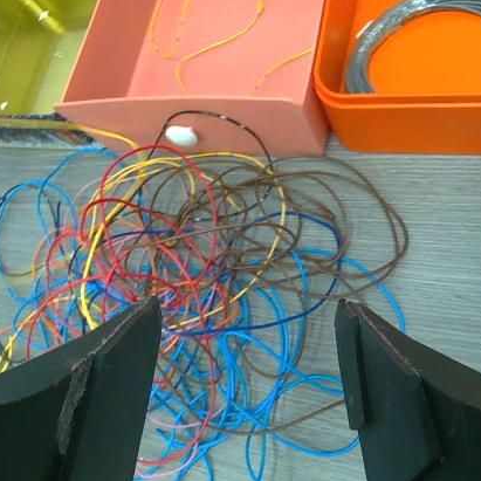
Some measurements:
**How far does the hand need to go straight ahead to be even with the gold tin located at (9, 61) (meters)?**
About 0.360 m, forward only.

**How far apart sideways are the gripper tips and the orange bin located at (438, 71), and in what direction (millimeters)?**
Roughly 117 mm right.

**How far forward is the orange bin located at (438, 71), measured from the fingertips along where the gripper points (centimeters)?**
About 19.6 cm, forward only.

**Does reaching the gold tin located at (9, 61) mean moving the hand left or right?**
From what I can see, left.

